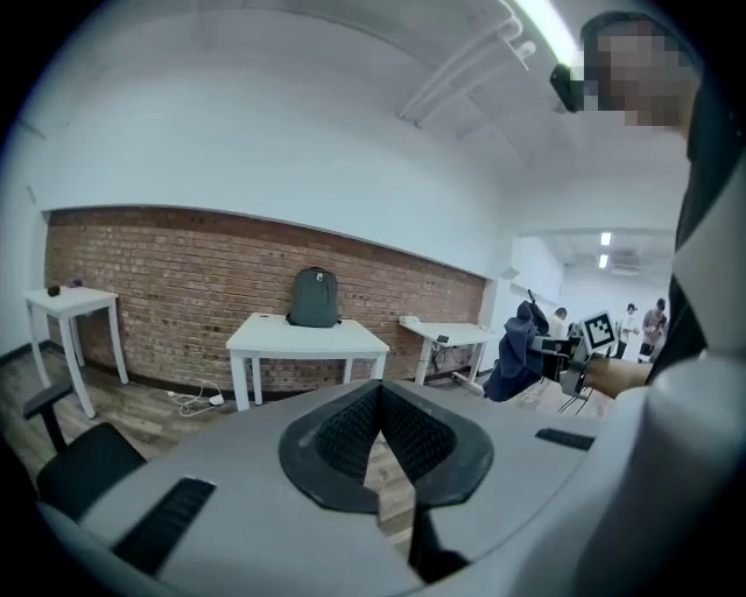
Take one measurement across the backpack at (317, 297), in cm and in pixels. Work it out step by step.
Physical span ≈ 29.2 cm
Edge pixels: (291, 297), (337, 297)
Span in the image = 337 - 291 = 46 px
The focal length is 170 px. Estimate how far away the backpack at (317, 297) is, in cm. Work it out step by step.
Depth = focal length · physical span / span in the image = 170 · 29.2 / 46 = 107.9 cm
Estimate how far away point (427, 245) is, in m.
1.53
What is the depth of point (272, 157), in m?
0.90
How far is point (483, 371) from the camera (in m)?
2.35
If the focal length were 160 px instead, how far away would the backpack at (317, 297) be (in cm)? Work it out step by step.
Depth = focal length · physical span / span in the image = 160 · 29.2 / 46 = 101.6 cm
